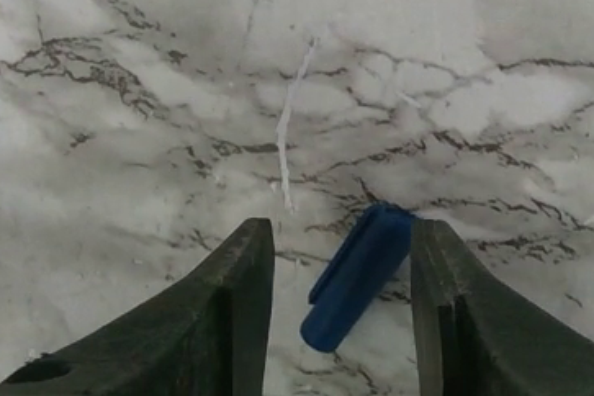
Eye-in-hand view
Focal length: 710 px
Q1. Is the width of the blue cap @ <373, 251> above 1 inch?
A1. No

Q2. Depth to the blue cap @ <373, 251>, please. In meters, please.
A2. I'd say 0.172 meters.

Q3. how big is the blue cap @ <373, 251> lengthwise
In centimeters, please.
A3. 4.1 centimeters or so.

